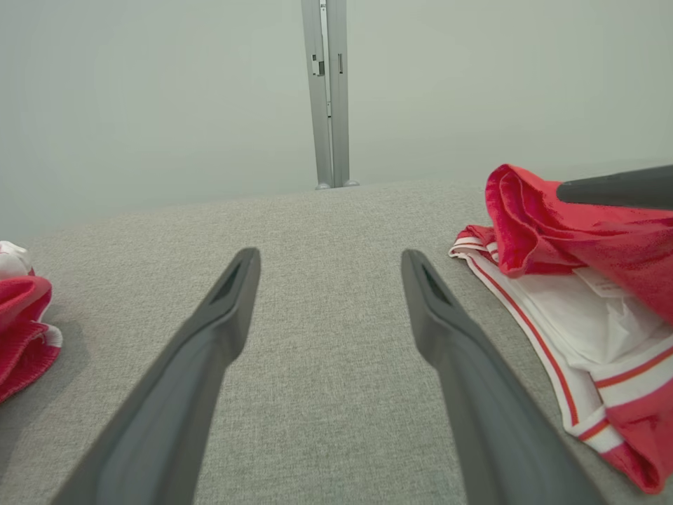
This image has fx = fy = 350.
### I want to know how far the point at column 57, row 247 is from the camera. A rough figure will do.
365 millimetres

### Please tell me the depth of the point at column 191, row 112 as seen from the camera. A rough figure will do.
647 millimetres

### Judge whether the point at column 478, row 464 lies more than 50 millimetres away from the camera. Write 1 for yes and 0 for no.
1

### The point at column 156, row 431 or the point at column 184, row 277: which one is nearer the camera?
The point at column 156, row 431

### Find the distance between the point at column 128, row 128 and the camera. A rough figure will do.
642 millimetres

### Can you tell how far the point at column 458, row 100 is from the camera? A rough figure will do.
727 millimetres

